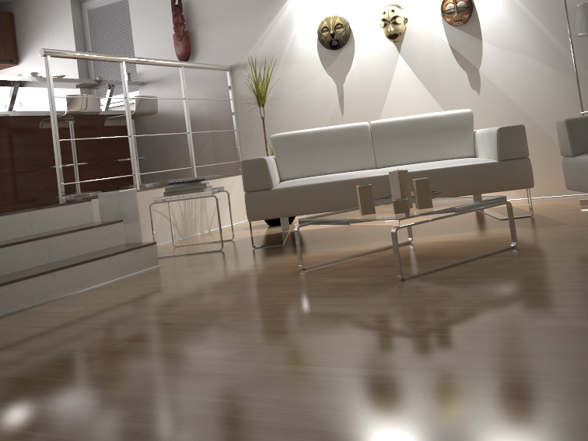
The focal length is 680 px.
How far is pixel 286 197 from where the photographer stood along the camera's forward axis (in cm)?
430

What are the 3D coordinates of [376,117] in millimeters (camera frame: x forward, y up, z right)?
(5829, 880, 712)

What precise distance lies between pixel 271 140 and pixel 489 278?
2.49m

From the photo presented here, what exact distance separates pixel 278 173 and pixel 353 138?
1.96ft

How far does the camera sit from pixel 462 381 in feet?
5.56

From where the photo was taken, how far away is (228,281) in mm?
3408

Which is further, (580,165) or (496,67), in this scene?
(496,67)

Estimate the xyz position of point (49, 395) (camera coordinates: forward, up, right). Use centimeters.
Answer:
(196, -48, -68)

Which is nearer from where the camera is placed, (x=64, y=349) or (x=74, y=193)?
(x=64, y=349)

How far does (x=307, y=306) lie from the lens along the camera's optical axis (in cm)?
267

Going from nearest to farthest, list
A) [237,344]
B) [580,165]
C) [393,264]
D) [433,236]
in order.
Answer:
[237,344]
[393,264]
[580,165]
[433,236]

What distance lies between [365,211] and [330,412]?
172cm

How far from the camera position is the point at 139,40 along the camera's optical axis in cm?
690

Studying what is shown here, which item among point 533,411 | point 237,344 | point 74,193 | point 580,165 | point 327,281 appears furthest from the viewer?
point 74,193

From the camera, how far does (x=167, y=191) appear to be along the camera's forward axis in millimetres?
4608

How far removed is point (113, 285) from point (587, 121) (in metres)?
2.67

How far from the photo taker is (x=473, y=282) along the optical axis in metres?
2.72

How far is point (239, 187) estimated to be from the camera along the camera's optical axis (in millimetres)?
6437

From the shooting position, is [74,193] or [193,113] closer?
[74,193]

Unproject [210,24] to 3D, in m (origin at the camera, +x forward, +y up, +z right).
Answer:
(6.47, 1.91, -0.82)

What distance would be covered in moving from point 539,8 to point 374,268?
2.99m

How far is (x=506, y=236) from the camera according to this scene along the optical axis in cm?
372

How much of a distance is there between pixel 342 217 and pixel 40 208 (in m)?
1.90
